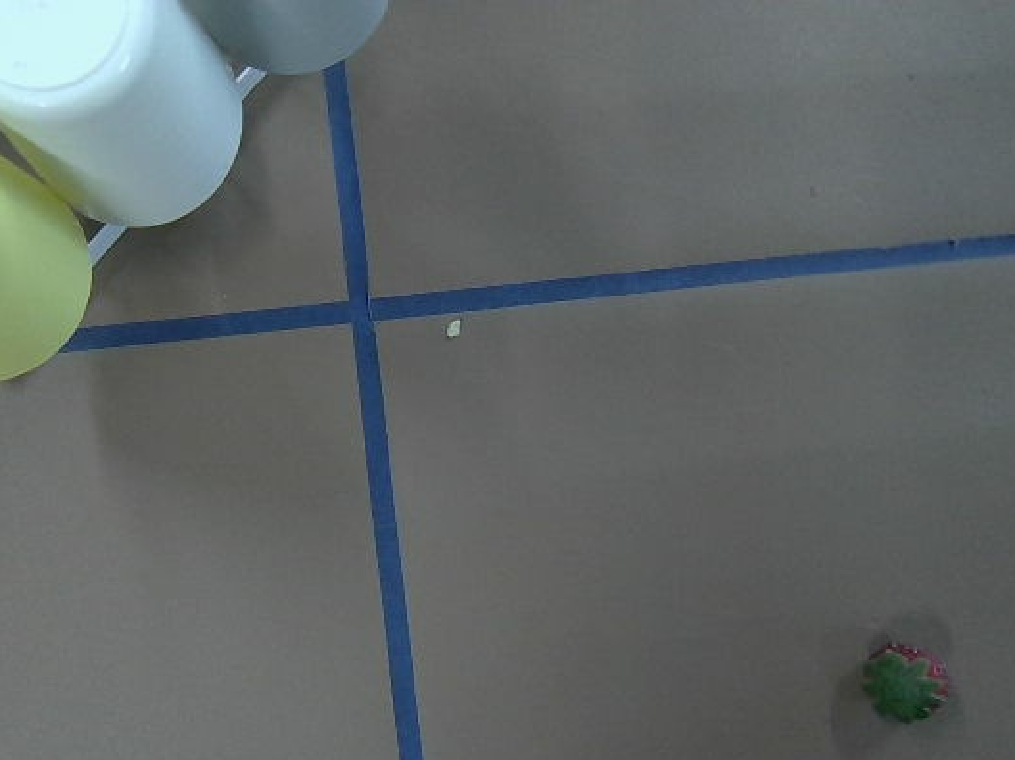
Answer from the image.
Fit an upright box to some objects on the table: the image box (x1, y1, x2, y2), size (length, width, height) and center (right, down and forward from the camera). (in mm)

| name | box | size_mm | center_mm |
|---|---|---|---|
| red strawberry | [863, 643, 950, 722] | [28, 27, 24] | [164, 126, 381] |

